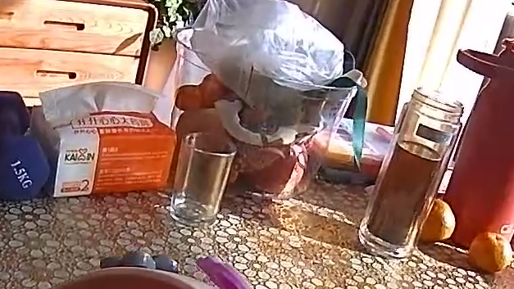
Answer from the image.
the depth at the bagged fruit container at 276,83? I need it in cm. 61.8 cm or so.
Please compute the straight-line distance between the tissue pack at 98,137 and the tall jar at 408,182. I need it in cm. Looks like 30.9 cm.
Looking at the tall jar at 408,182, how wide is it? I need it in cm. 6.1 cm or so.
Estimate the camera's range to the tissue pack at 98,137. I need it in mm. The tissue pack at 98,137 sits about 556 mm away.
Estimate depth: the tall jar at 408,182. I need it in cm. 61.7 cm.
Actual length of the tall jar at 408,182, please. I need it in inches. I'd guess 7.1 in.
